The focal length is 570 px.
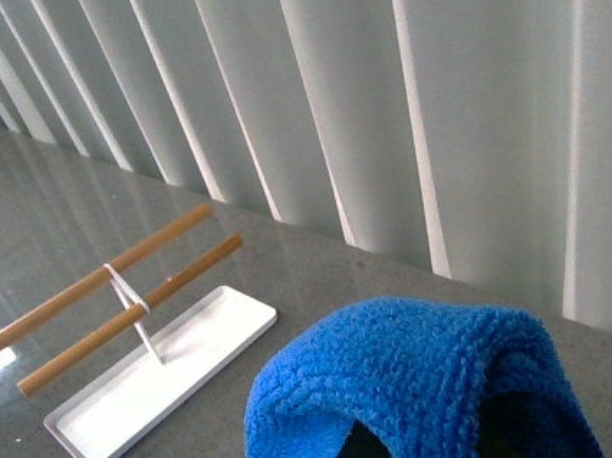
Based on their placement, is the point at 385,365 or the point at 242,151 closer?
the point at 385,365

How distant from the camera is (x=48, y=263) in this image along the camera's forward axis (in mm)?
953

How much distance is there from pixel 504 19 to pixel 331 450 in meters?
0.467

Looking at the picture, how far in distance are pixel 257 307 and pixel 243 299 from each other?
30mm

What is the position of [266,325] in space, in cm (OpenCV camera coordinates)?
(-4.5, 11.1, 66.1)

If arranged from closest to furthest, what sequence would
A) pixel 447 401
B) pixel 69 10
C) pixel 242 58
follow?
pixel 447 401
pixel 242 58
pixel 69 10

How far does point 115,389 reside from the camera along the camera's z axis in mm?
630

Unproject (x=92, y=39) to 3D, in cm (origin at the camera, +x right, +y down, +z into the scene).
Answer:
(-35.6, -31.7, 99.7)

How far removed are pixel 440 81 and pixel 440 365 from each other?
0.484 meters

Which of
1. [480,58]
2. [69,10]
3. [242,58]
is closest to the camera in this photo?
[480,58]

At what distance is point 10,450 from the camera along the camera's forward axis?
1.963ft

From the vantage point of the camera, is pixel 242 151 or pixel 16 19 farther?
pixel 16 19

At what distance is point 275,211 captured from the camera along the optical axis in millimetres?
869

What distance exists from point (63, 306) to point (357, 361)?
536 mm

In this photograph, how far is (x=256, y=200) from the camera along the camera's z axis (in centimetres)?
92.3

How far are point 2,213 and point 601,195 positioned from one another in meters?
1.131

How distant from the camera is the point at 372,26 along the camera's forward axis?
0.590 metres

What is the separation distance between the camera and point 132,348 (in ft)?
2.270

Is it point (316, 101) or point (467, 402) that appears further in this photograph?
point (316, 101)

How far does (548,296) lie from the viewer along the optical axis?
60.3 cm

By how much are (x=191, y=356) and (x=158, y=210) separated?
1.423 ft

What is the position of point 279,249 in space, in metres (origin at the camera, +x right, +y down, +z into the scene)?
(-0.036, 0.029, 0.811)

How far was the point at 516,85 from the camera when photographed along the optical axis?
509mm
